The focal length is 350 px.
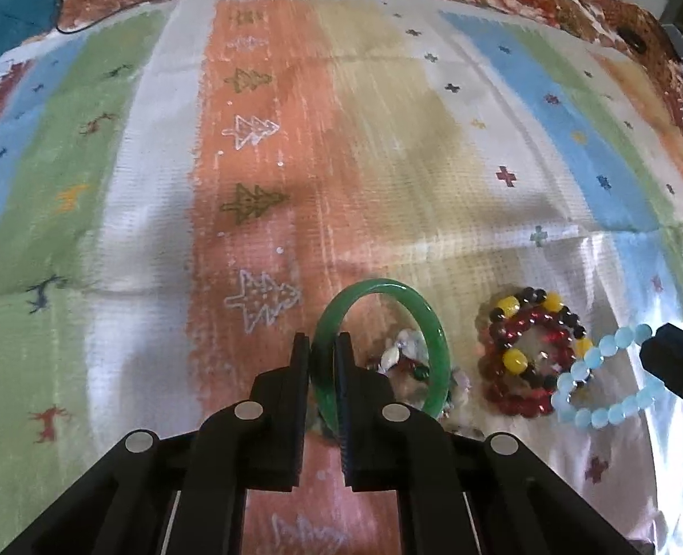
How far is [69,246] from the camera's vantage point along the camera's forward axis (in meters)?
0.182

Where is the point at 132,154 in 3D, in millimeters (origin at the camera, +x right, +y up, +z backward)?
(-156, 91, -218)

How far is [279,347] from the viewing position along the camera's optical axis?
183mm

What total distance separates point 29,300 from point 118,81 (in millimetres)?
230

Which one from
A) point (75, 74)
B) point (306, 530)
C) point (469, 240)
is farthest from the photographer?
point (75, 74)

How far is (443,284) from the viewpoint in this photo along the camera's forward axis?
8.14 inches

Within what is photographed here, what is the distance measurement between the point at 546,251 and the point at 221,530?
251 millimetres

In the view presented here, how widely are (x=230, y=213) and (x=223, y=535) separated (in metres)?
0.192

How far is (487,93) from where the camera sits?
0.980 ft

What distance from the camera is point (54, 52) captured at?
28.8 cm

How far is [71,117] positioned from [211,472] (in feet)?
1.124

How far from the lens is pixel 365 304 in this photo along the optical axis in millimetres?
198

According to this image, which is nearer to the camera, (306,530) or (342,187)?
(306,530)

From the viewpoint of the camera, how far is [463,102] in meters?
0.284

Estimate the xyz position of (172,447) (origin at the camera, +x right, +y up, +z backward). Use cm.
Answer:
(-3.9, -4.0, -6.9)

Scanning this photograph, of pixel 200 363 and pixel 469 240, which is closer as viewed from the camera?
pixel 200 363

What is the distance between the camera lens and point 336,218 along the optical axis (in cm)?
21.7
